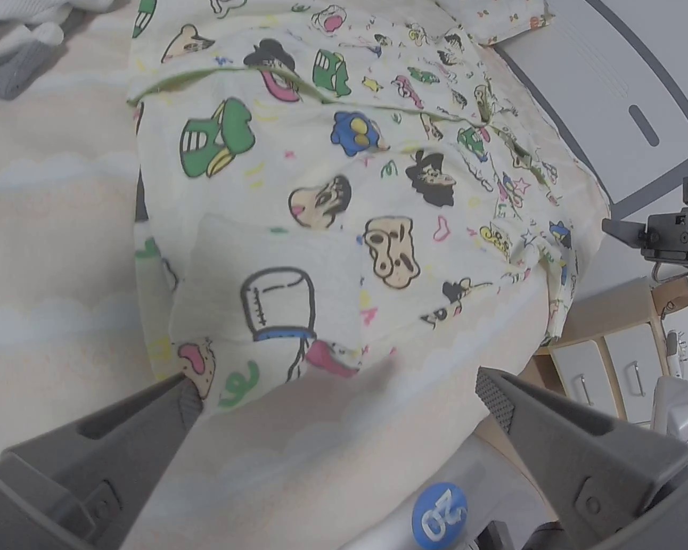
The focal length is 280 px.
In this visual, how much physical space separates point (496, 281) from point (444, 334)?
0.242ft

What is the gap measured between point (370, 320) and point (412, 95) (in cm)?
24.8

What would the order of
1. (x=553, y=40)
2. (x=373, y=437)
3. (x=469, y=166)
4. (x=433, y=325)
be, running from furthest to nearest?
(x=553, y=40), (x=469, y=166), (x=433, y=325), (x=373, y=437)

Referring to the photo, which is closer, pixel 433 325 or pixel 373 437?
pixel 373 437

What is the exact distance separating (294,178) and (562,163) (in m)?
0.720

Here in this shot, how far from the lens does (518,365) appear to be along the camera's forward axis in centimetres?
21.6

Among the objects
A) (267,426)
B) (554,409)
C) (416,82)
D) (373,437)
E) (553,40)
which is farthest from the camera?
(553,40)

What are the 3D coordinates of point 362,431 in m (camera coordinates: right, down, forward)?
(0.009, 0.078, 0.130)

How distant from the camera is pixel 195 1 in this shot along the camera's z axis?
12.8 centimetres

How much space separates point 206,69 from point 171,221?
0.326 ft

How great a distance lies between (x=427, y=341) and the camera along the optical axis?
0.536 feet

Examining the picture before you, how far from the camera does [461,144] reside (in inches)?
10.51

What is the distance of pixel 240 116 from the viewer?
0.132 m

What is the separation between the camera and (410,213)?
0.613 feet

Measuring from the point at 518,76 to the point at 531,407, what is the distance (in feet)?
4.189

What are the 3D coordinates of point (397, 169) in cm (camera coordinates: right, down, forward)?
(4.3, -8.4, 20.8)

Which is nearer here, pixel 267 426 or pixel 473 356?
pixel 267 426

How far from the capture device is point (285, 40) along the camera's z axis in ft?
0.541

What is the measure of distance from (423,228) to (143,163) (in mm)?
175

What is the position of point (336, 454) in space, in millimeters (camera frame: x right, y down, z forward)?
(-3, 85, 120)

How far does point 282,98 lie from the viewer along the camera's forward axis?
15.8 cm

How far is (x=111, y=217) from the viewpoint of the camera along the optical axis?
0.104 meters
